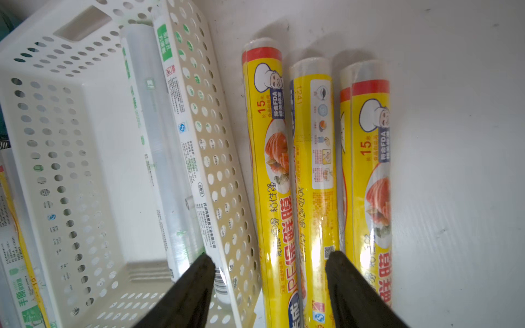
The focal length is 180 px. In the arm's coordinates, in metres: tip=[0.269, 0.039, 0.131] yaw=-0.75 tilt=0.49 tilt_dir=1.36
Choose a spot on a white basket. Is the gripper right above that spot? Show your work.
White basket: pixel (72, 122)
Going straight down, the gripper lands at: (290, 209)
Gap right in the picture ≈ -0.325 m
Gap up in the picture ≈ 0.096 m
Picture right, in the arm's axes = (cos(yaw), sin(yaw)) = (cos(-0.75), sin(-0.75)) = (0.732, -0.682)
Picture up, in the arm's axes = (-sin(yaw), cos(yaw)) = (0.682, 0.732)
Move = gap right × picture right + gap up × picture up = -0.325 × (0.732, -0.682) + 0.096 × (0.682, 0.732) = (-0.172, 0.292) m
Goal = tip + move = (0.269, 0.039) + (-0.172, 0.292) = (0.097, 0.331) m
Length of the move = √((-0.172)² + 0.292²) = 0.339 m
Lined up (within 0.02 m)? 0.339 ≥ 0.02, so no
